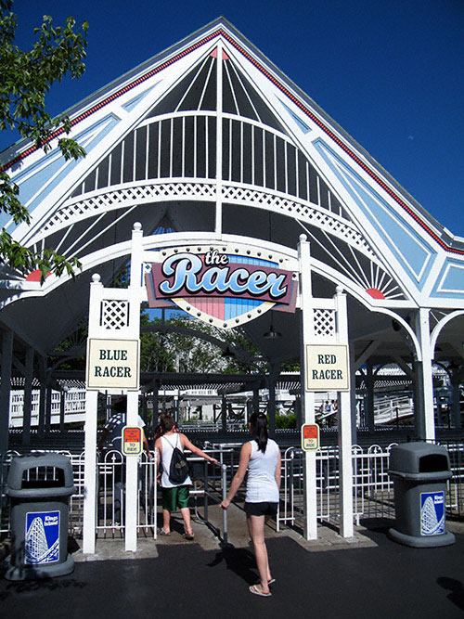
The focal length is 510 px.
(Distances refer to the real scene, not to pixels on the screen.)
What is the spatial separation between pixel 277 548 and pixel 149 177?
11.6 m

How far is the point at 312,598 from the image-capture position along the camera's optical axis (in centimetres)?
526

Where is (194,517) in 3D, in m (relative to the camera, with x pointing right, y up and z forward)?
(-0.65, -3.60, 8.88)

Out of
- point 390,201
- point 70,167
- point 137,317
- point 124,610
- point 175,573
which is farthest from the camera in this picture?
point 390,201

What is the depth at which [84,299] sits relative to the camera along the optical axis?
1703 centimetres

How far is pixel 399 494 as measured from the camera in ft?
24.0

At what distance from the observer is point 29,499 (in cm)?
589

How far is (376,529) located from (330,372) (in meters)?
2.59

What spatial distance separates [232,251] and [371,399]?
15.1 meters

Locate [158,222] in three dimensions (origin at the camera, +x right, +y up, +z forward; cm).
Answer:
(-244, 288, 1697)

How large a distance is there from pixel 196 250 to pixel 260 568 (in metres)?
4.70

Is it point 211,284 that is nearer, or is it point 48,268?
point 48,268

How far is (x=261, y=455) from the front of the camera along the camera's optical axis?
548 cm

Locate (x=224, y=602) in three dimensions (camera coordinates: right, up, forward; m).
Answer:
(-0.08, -2.94, 5.15)

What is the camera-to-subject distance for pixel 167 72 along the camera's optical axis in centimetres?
1009

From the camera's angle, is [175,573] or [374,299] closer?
[175,573]

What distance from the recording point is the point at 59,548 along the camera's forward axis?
6.01 m

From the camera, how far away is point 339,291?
8320mm

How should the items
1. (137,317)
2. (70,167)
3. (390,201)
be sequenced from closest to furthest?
1. (137,317)
2. (70,167)
3. (390,201)

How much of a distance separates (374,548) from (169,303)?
15.0 feet

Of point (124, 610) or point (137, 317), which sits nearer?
point (124, 610)

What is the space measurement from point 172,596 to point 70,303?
1181 cm

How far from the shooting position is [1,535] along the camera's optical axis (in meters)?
7.43
